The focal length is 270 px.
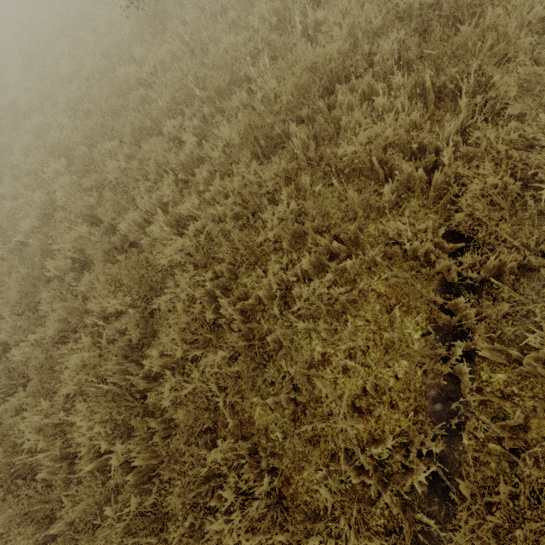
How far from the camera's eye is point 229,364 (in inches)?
121

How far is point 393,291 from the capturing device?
9.01ft

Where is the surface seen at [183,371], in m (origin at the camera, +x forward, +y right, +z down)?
(3.36, -1.10, 1.22)

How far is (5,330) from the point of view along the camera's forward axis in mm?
4547

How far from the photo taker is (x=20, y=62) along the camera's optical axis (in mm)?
10398

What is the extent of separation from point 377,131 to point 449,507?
3.29 m

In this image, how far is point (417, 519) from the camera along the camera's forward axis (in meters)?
1.99

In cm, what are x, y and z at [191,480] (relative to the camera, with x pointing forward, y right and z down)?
(246, -74, 188)

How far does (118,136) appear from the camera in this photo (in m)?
5.74

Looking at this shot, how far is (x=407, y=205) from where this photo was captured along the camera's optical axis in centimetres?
302

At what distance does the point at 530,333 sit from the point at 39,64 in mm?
15569

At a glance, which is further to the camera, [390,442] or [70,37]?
[70,37]

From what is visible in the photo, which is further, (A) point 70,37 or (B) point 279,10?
(A) point 70,37

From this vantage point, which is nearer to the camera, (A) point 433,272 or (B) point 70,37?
(A) point 433,272

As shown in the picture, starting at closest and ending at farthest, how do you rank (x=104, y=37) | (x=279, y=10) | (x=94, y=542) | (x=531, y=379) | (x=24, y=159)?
(x=531, y=379), (x=94, y=542), (x=279, y=10), (x=24, y=159), (x=104, y=37)

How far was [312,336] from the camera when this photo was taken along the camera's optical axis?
2.90 meters

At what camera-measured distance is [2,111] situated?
9.23 m

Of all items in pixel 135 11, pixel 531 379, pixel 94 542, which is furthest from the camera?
pixel 135 11

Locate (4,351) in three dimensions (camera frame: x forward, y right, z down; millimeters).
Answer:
(4953, -4868, 1432)

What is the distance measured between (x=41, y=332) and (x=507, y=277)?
19.1 feet

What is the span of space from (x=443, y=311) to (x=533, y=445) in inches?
42.6

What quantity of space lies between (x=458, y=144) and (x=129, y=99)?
5.88m

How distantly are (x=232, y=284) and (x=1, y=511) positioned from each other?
12.2ft
